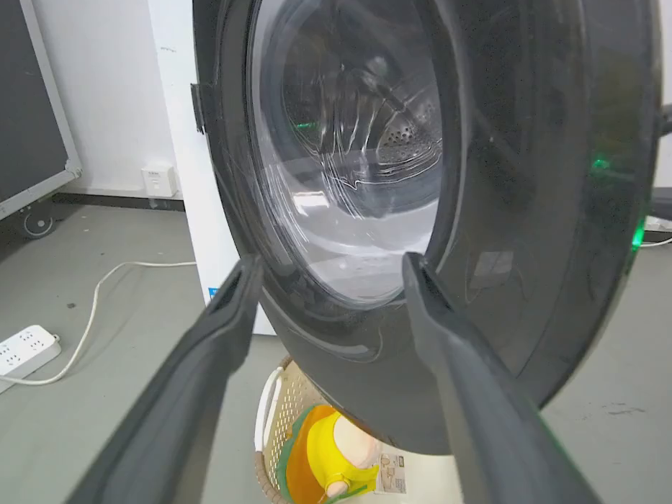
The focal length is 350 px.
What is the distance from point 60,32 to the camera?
93.2 cm

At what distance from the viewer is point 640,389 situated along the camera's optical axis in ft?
2.157

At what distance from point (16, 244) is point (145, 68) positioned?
2.169 ft

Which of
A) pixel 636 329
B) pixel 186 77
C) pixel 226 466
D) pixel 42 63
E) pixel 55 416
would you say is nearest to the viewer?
pixel 186 77

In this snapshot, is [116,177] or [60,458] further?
[116,177]

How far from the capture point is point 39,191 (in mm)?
981

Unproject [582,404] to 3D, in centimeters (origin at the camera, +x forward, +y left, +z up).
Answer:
(63.5, -45.6, -28.4)

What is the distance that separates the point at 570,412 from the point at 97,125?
1.436m

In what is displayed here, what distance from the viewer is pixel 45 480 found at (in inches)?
20.03

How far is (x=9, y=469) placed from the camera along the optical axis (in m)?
0.519

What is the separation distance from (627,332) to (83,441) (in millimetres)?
1110

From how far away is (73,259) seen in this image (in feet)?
3.215

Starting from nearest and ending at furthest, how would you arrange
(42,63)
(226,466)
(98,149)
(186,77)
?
1. (186,77)
2. (226,466)
3. (42,63)
4. (98,149)

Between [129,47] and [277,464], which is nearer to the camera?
[277,464]

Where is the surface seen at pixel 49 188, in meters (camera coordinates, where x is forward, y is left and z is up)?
(1.010, 0.846, 0.188)

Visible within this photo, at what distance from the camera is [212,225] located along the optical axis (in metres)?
0.579

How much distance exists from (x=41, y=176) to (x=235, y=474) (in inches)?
39.17

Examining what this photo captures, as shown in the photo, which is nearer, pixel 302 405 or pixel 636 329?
pixel 302 405

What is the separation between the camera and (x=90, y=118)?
41.89 inches

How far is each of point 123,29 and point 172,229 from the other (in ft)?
1.884

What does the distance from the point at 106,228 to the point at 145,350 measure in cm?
60.6

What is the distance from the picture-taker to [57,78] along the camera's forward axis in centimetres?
100.4

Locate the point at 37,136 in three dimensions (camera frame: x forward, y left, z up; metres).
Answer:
(0.951, 0.837, 0.324)
